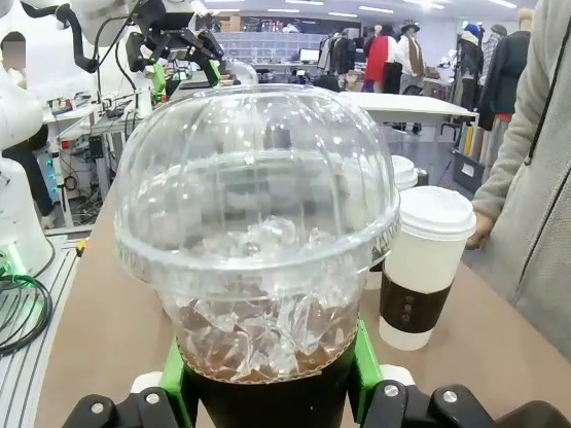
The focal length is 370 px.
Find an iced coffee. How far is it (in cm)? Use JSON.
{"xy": [258, 280], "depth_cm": 8.0}
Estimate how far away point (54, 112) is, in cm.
182.7
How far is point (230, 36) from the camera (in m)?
5.259
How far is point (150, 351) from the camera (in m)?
0.371
